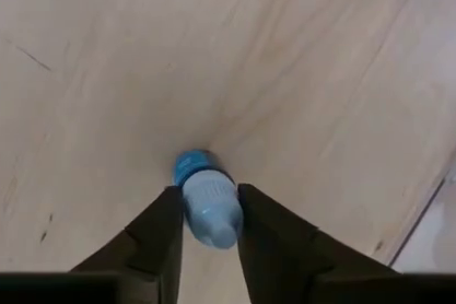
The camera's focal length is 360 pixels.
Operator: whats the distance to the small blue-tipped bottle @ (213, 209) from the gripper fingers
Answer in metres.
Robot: Around 0.019 metres
